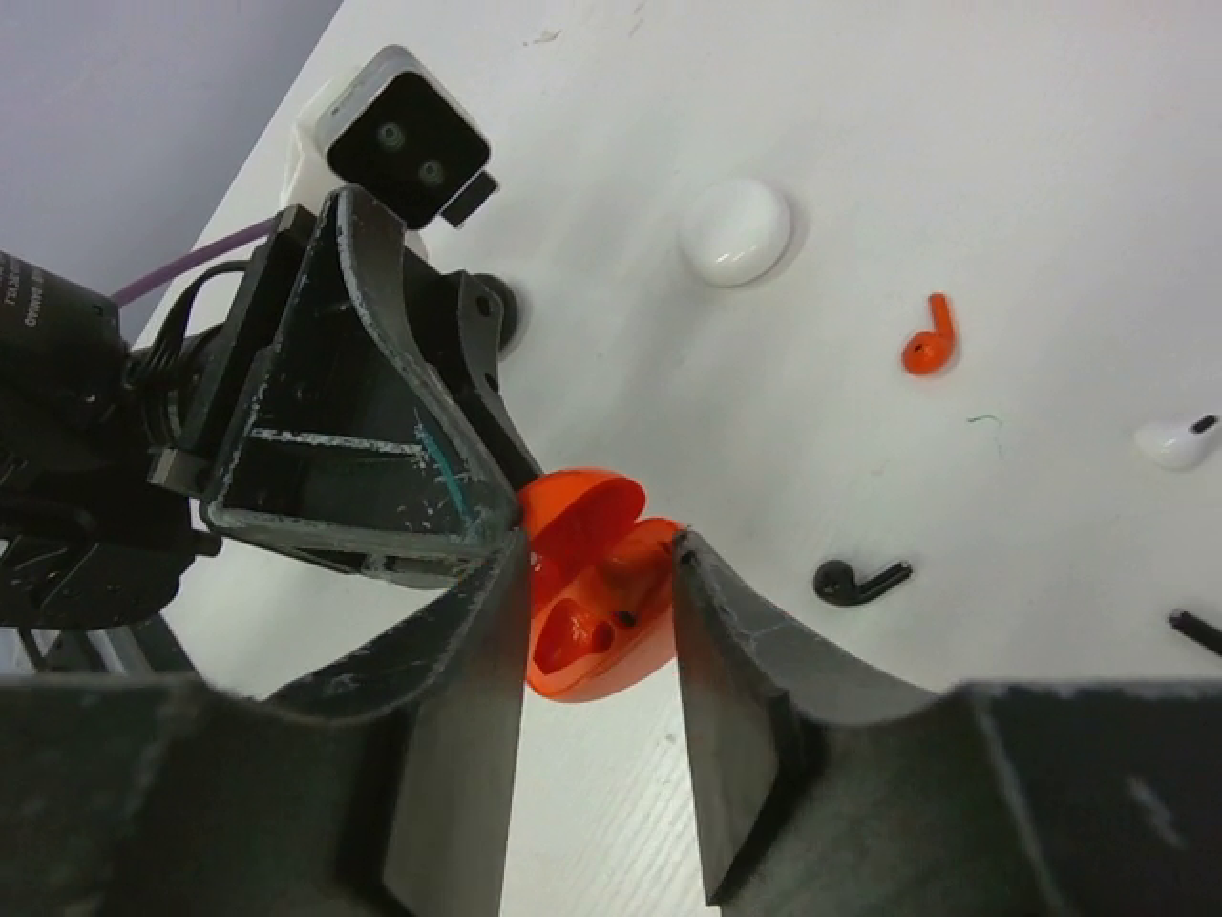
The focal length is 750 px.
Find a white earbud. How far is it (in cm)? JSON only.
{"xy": [1175, 442], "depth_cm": 21.3}
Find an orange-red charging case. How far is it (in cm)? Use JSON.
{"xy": [589, 512], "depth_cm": 15.3}
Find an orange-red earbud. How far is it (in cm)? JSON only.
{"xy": [930, 339], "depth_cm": 25.9}
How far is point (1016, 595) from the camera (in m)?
0.232
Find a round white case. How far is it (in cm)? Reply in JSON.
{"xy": [736, 230], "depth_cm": 30.9}
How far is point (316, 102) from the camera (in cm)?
23.7
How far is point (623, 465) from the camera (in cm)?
32.4
